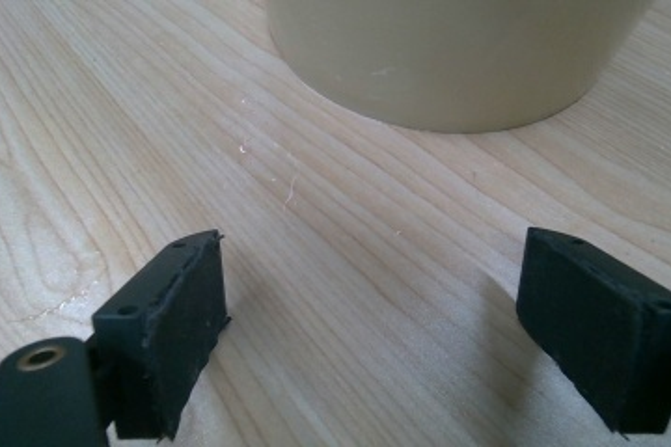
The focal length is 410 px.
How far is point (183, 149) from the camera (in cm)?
12.9
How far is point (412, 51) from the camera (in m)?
0.110
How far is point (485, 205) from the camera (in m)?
0.119
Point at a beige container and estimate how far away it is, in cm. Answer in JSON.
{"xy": [448, 66], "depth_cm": 11.1}
